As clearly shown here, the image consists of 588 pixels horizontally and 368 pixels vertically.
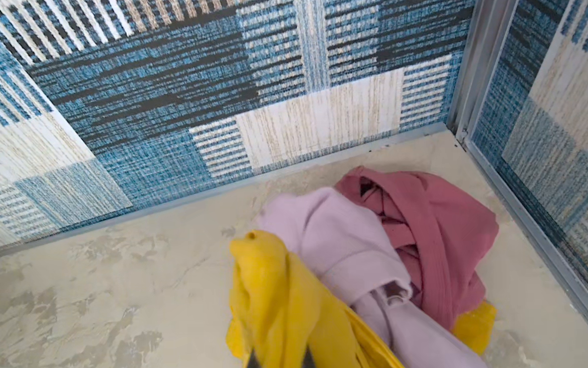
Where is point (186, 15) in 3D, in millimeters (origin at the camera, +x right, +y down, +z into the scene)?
(-123, -180, 374)

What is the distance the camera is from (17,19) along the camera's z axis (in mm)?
334

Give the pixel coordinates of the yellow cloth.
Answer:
[270, 288]

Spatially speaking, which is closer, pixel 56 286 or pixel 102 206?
pixel 56 286

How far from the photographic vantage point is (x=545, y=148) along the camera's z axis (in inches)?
17.41

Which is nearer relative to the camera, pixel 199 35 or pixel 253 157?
pixel 199 35

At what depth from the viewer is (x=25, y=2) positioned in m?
0.33

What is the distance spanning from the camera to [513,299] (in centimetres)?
40.1

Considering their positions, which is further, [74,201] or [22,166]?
[74,201]

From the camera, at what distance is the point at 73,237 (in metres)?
0.54

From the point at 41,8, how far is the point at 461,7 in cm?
49.4

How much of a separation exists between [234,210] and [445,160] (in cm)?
32.6

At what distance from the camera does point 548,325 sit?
1.254 feet

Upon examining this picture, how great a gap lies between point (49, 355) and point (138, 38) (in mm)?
397

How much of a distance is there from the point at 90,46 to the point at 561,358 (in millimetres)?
595

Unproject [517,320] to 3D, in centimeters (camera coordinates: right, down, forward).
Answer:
(24.3, 13.8, 38.8)

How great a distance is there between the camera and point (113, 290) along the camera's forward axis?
476 millimetres

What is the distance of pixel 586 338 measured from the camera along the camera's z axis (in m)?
0.37
